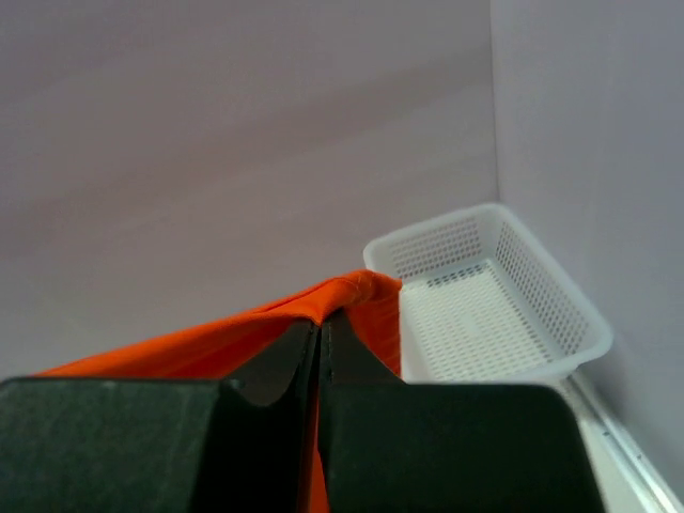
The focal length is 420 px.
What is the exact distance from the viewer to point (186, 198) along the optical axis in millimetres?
656

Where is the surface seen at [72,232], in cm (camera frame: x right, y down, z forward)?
(-42.9, -4.8, 65.8)

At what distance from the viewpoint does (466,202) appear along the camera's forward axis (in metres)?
0.76

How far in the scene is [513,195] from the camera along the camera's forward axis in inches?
26.96

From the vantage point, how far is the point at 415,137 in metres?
0.66

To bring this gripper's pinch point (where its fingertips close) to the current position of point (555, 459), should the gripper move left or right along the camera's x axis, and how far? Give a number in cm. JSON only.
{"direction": "right", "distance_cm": 2.2}

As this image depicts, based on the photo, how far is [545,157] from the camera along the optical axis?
0.55 m

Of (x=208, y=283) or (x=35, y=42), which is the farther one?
(x=208, y=283)

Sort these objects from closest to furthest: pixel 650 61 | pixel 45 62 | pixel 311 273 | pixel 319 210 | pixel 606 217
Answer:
pixel 650 61
pixel 606 217
pixel 45 62
pixel 319 210
pixel 311 273

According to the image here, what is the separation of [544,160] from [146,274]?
0.66 metres

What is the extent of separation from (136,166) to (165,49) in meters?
0.17

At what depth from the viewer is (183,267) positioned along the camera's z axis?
737 millimetres

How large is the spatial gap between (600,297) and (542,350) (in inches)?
5.69

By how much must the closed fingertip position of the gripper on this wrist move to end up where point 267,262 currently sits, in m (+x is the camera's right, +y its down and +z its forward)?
(-0.129, -0.018, 0.614)

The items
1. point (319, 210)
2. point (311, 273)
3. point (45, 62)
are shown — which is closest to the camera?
point (45, 62)

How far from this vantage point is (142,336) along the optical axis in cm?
82.3

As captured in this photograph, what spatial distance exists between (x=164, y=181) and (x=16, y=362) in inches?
20.39

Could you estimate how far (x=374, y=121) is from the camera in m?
0.63

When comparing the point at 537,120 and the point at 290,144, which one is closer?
the point at 537,120

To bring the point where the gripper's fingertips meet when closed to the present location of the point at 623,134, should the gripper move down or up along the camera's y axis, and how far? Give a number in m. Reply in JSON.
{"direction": "up", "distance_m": 0.137}

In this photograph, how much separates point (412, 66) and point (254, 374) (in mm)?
602

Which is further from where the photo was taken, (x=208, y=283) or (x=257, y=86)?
(x=208, y=283)

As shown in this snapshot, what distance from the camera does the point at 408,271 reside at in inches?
31.11

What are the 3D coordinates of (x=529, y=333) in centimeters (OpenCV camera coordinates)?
(29.5, 11.2, 65.7)

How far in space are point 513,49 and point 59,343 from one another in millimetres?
917

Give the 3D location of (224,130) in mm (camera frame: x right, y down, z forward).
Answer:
(-169, -190, 601)

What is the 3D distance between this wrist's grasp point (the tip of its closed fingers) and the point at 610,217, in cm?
42.5
